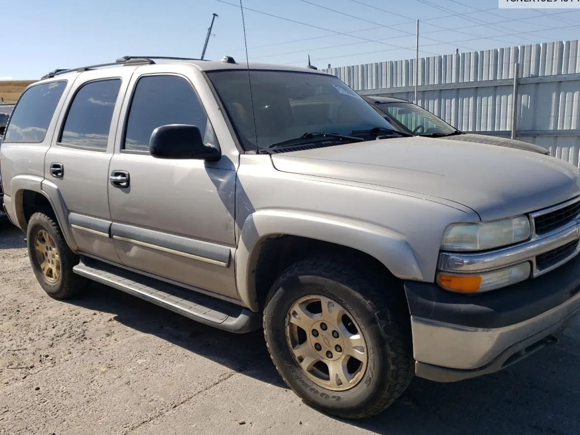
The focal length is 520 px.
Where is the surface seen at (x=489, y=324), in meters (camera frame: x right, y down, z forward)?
(0.87, 0.47, 2.24)

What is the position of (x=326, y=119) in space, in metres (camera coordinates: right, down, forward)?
(0.25, -0.69, 3.62)

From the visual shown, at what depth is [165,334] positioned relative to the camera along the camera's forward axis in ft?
13.5

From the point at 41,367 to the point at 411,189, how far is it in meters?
2.87

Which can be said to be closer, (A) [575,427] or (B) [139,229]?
(A) [575,427]

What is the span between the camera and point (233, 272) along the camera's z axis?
122 inches

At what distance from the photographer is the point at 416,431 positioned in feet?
8.92

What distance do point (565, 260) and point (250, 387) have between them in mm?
1970

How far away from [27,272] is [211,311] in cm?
378

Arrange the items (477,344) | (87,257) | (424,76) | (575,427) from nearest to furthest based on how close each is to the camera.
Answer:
(477,344)
(575,427)
(87,257)
(424,76)

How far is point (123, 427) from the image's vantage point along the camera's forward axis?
2.87m

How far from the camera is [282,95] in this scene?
359 centimetres

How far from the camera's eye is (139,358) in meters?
3.71

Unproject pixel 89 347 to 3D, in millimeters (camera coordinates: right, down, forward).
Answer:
(-1514, 986, 3931)

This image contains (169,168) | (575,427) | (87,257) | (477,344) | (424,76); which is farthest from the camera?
(424,76)

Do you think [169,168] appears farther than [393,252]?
Yes

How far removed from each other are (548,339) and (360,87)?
1025 centimetres

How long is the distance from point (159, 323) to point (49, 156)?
1.74m

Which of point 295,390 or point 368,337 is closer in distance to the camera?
point 368,337

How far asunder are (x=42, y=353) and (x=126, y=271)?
33.1 inches

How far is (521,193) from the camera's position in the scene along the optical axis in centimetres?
246

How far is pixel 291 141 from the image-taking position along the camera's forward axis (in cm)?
324

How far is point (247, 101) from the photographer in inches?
134
